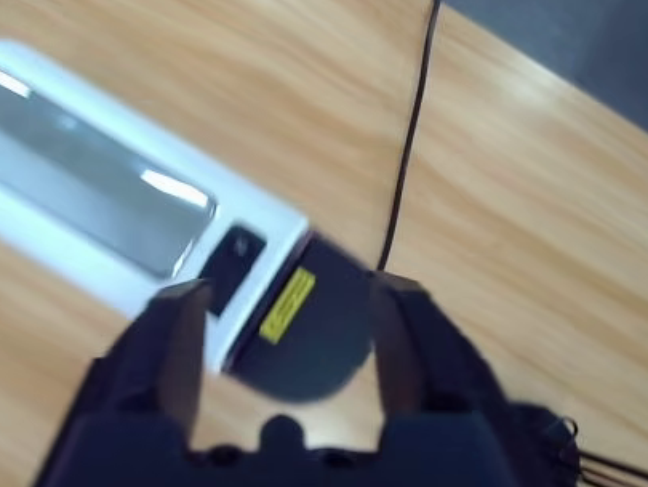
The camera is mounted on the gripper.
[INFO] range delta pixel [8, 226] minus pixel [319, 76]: -26.1 cm
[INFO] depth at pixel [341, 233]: 46.5 cm
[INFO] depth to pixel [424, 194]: 48.5 cm
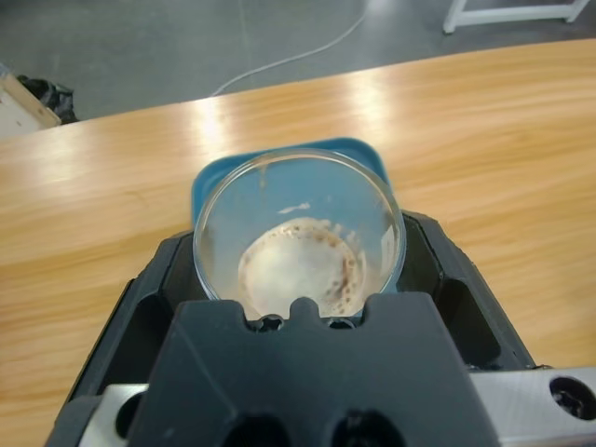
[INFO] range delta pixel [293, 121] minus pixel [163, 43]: -126.9 cm
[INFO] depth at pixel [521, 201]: 23.2 cm
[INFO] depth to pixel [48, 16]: 178.1 cm
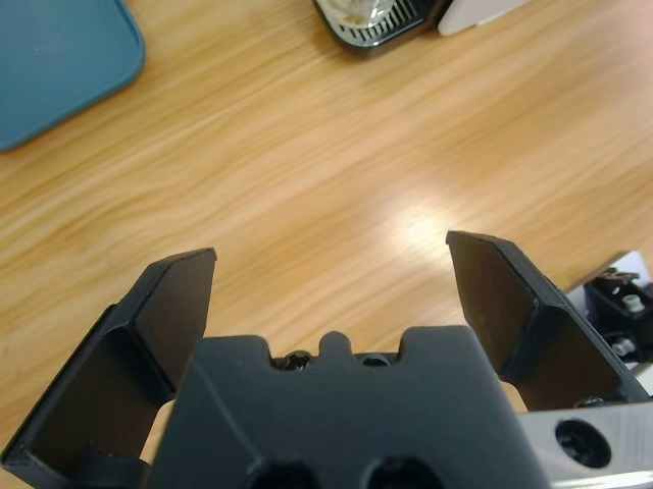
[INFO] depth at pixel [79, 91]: 24.5 cm
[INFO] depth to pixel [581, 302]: 30.0 cm
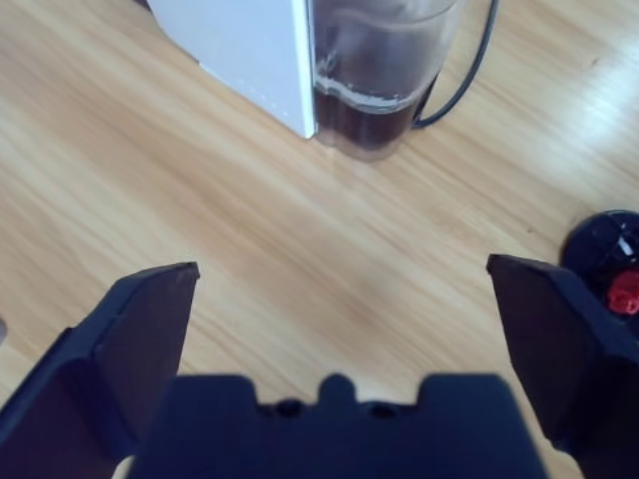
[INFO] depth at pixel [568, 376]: 8.4 cm
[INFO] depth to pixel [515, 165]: 34.6 cm
